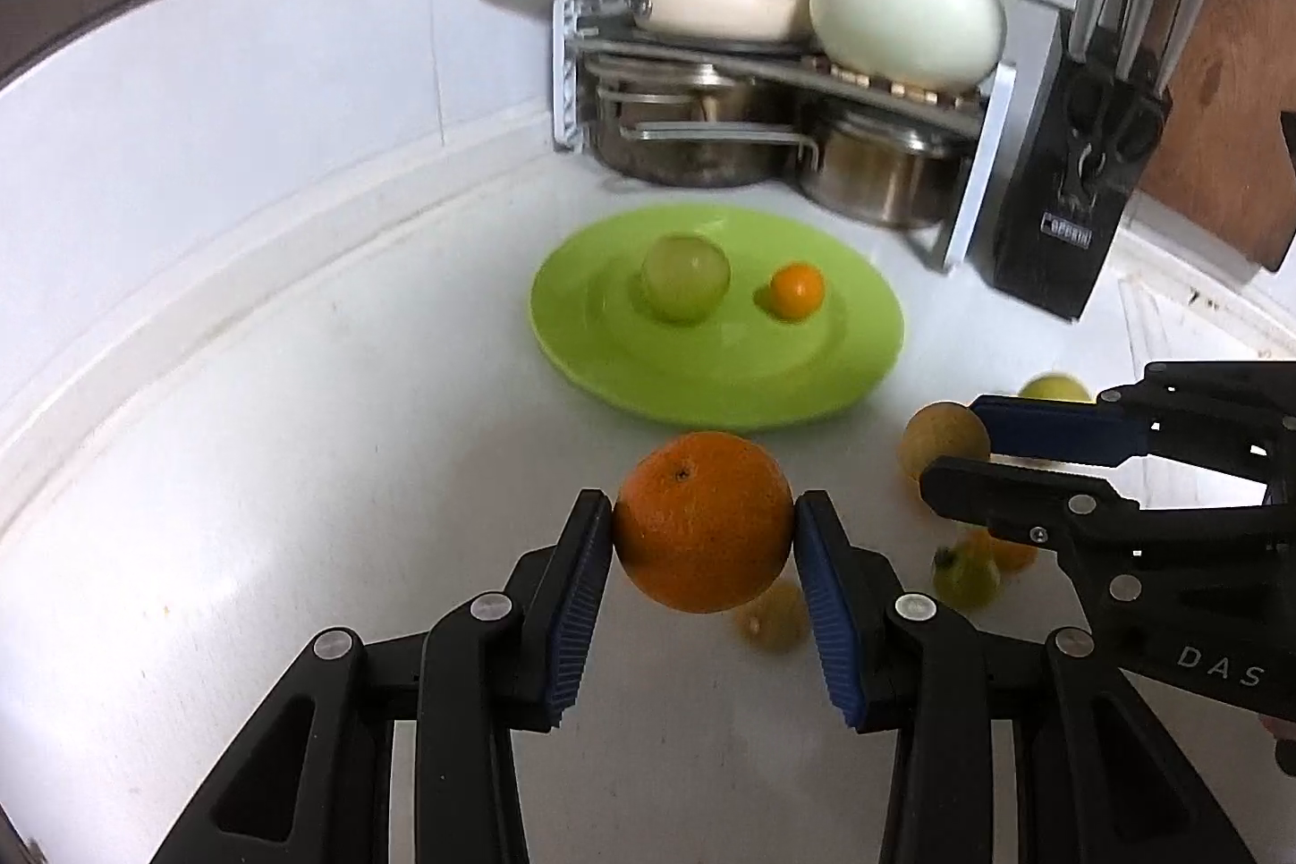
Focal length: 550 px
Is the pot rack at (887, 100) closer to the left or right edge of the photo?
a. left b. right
b.
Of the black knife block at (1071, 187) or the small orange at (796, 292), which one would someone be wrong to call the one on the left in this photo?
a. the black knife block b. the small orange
a.
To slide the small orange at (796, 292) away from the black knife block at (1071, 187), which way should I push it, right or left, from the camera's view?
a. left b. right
a.
